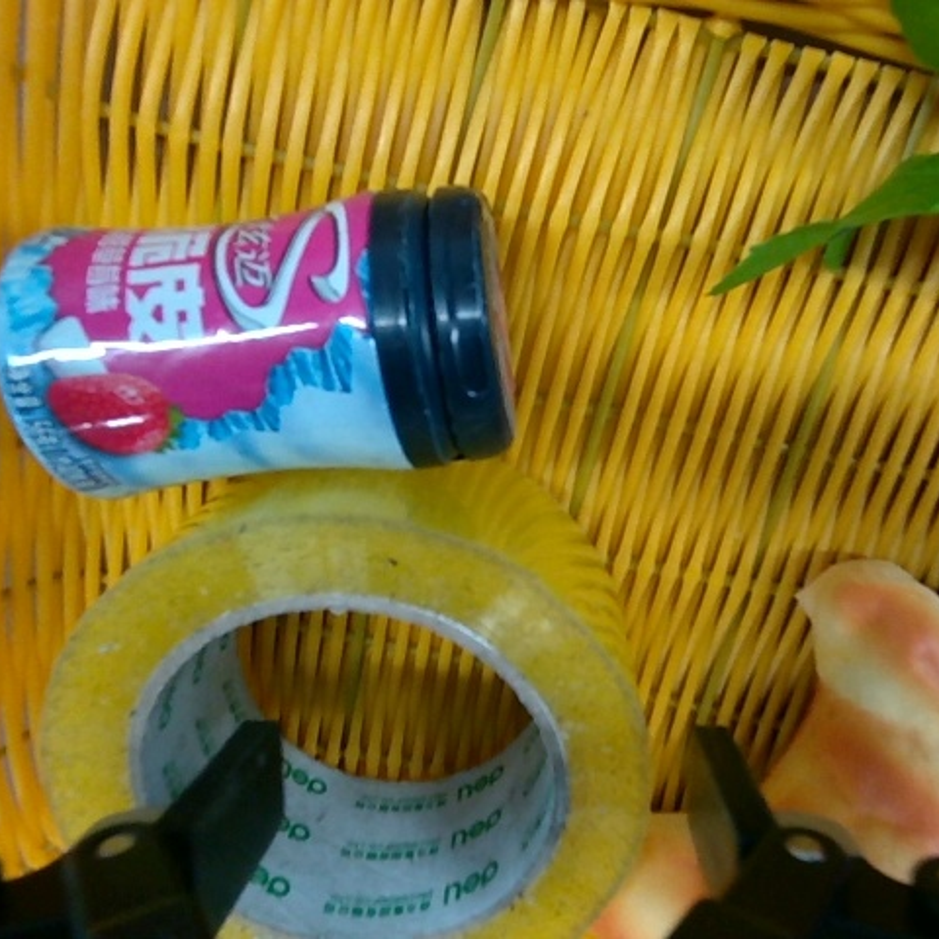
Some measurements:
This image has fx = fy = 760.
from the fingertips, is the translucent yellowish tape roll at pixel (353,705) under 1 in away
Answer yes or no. no
